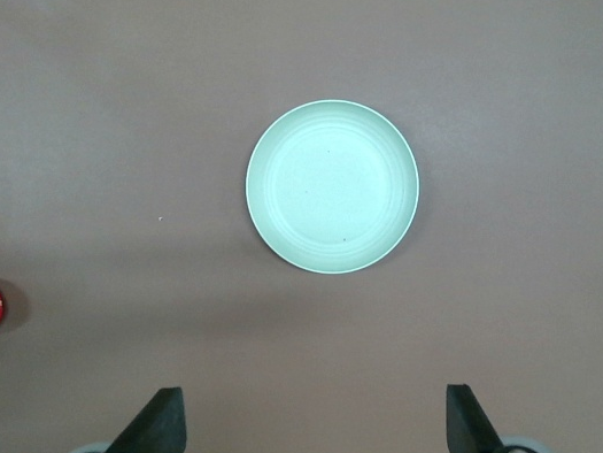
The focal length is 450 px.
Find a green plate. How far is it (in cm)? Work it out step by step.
Pixel: (332, 185)
Edges: (332, 100), (332, 274)
Apparent span = 274 - 100 = 174 px
Physical span: about 22.7 cm
Distance from the camera = focal length * physical span / apparent span = 450 * 22.7 / 174 = 58.7 cm
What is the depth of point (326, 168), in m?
0.596
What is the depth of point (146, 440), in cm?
12.0
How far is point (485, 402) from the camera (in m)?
0.641
